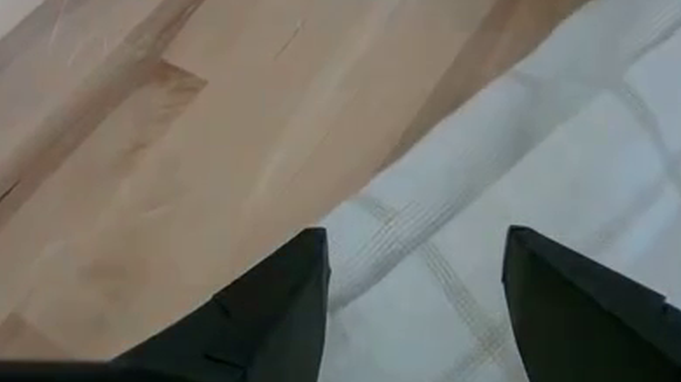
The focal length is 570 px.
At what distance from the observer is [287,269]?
0.086 meters

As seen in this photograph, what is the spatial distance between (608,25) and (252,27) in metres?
0.137

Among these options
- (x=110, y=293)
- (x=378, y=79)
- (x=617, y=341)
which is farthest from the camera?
(x=378, y=79)

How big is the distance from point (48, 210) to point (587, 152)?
18.2cm

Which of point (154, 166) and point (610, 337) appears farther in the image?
point (154, 166)

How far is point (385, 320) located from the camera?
0.547 ft

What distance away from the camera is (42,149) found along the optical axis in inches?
7.90

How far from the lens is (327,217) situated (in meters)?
0.181

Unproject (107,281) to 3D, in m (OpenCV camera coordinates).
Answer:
(-0.073, 0.028, 0.179)

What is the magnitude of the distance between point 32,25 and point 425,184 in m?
0.172

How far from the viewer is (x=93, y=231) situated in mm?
187

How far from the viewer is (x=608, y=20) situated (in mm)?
206

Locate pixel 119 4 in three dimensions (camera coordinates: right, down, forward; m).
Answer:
(-0.092, -0.078, 0.231)

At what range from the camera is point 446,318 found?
168 millimetres

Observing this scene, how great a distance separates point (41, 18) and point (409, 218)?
6.81 inches

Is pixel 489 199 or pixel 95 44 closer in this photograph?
pixel 489 199

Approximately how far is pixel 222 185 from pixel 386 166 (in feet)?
0.186

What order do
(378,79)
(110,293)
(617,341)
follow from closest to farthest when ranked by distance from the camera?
(617,341)
(110,293)
(378,79)

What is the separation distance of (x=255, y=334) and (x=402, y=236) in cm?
11.2

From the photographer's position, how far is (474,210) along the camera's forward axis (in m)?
0.180

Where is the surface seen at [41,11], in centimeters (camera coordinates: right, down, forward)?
(-12.4, -7.5, 23.0)

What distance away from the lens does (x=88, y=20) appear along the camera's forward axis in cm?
22.8

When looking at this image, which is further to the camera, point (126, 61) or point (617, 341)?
point (126, 61)
